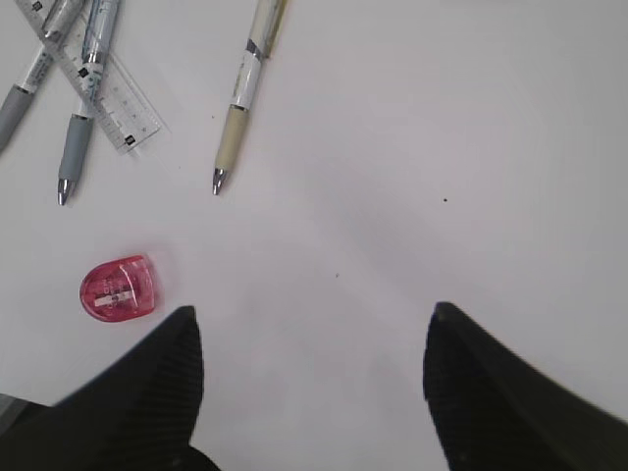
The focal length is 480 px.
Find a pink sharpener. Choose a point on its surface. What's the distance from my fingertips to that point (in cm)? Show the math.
Where the fingertips would meet: pixel (311, 318), depth ≈ 12.1 cm
Pink sharpener: pixel (118, 288), depth ≈ 28.8 cm
Forward = object depth - fingertip depth = 28.8 - 12.1 = 16.7 cm
Right of the fingertips ≈ -11.7 cm
Down from the fingertips ≈ 1.7 cm
Total distance = √(forward² + right² + down²) = √(16.7² + (-11.7)² + 1.7²) = 20.5 cm
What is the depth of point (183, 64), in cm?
29.9
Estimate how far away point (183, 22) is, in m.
0.299
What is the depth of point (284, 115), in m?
0.297
